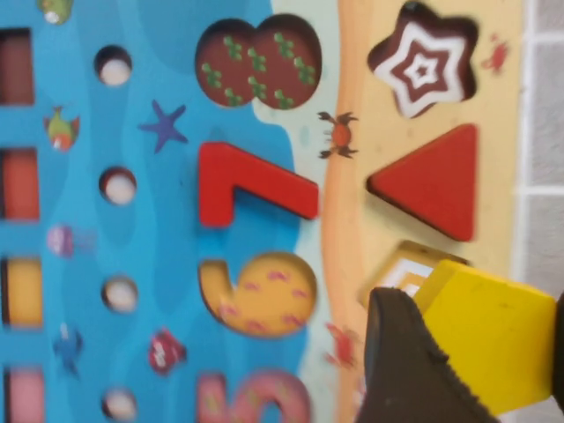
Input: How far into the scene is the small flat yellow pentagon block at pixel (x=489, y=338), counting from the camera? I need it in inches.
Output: 4.6
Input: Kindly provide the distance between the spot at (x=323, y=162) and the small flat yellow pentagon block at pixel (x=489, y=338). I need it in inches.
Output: 3.1
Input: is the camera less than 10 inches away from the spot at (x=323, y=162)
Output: yes
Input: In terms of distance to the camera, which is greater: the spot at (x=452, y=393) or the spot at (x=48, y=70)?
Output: spot at (x=48, y=70)
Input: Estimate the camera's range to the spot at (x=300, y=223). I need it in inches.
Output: 6.9
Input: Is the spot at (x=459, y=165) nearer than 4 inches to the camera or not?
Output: no
